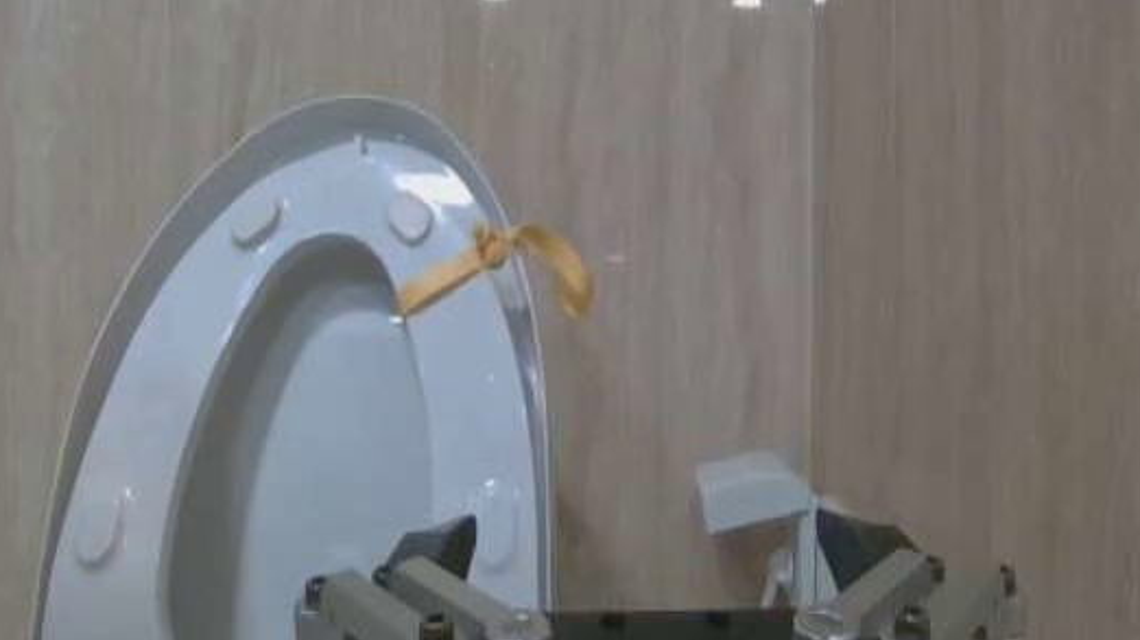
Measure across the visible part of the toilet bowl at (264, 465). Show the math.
True size: about 38.2 cm
Edges: (60, 465), (547, 465)
Size in the image = 547 - 60 = 487 px
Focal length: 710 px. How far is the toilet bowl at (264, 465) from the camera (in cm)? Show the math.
Distance from the camera = focal length * true size / size in the image = 710 * 38.2 / 487 = 55.7 cm
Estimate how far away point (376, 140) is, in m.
0.630
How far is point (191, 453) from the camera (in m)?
0.548
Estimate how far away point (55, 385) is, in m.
0.814
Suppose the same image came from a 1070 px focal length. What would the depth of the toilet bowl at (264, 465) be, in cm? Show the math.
Distance from the camera = focal length * true size / size in the image = 1070 * 38.2 / 487 = 83.9 cm
